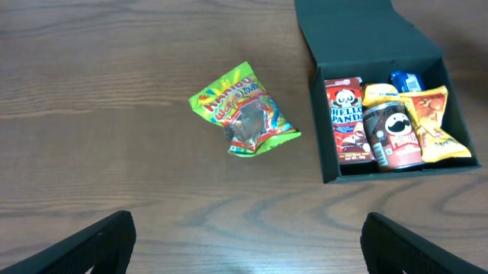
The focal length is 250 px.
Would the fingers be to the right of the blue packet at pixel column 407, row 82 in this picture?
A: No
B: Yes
A: No
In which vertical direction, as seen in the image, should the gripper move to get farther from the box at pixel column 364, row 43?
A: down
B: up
A: down
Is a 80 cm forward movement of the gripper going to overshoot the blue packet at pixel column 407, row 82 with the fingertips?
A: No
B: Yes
B: Yes
